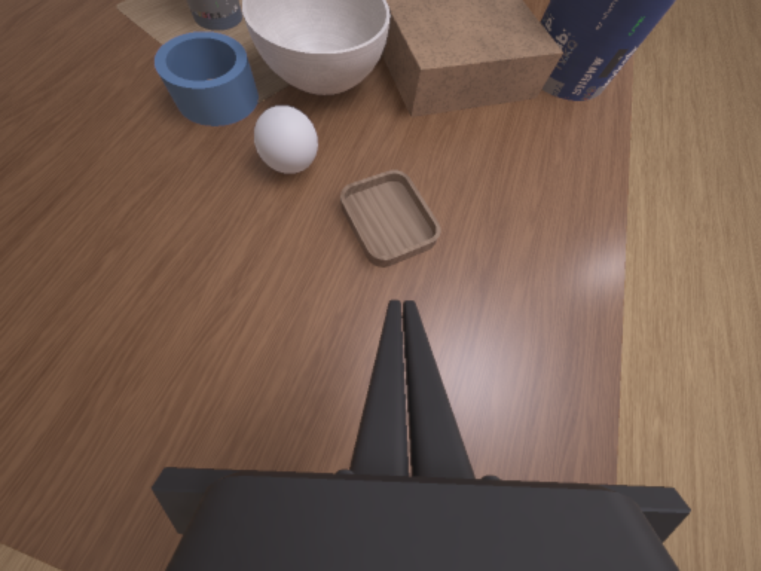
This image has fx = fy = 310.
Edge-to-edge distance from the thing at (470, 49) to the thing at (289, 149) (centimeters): 14.1
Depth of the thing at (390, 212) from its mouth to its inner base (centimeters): 1.3
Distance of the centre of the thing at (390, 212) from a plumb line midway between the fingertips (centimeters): 14.6
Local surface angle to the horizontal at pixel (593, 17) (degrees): 89
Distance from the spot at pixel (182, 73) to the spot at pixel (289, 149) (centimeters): 20.5
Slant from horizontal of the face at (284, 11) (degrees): 68
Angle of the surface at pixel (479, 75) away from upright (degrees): 0
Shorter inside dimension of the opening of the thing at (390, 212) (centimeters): 7.6
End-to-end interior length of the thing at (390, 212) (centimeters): 9.3
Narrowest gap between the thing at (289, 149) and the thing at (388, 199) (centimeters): 4.7
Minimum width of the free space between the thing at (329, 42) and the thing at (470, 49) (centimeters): 1.3
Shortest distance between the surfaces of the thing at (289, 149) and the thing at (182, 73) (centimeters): 6.2
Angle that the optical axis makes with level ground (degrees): 67
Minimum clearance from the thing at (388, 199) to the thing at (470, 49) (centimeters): 11.0
